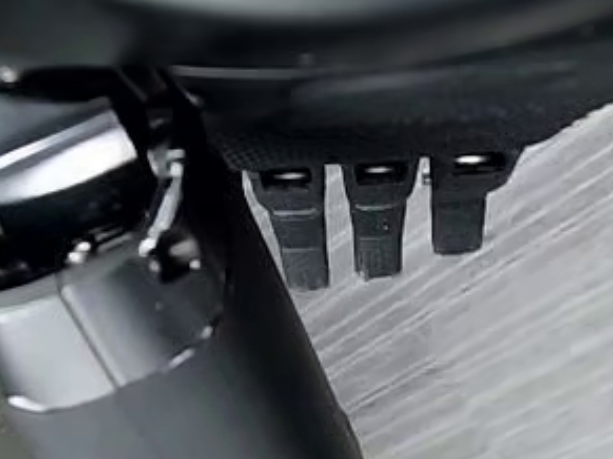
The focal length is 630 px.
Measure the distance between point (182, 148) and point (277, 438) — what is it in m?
0.04

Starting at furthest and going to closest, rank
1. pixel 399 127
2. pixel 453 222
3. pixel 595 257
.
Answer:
pixel 595 257
pixel 453 222
pixel 399 127

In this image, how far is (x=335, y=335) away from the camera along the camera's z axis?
65.0cm

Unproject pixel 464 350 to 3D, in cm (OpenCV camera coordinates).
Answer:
(14.9, 11.5, 59.5)

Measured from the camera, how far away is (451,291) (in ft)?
1.96

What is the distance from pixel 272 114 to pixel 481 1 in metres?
0.03

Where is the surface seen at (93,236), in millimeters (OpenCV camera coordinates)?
(-23, 1, 67)

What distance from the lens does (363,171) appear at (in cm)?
12.4

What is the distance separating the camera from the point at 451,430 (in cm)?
60.7

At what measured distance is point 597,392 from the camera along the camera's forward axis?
0.55 metres

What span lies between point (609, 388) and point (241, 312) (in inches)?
22.19

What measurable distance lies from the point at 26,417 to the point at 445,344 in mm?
567

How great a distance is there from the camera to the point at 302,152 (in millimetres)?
89

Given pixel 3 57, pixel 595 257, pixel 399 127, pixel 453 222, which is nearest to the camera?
pixel 3 57

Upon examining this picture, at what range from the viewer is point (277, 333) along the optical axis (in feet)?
0.25

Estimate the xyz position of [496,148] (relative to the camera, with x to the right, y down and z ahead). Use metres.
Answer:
(0.026, -0.011, 0.093)

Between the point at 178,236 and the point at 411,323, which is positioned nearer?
the point at 178,236

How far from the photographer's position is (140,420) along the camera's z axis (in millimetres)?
65

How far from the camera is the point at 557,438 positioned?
56.7cm

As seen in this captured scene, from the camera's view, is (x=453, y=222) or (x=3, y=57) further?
(x=453, y=222)
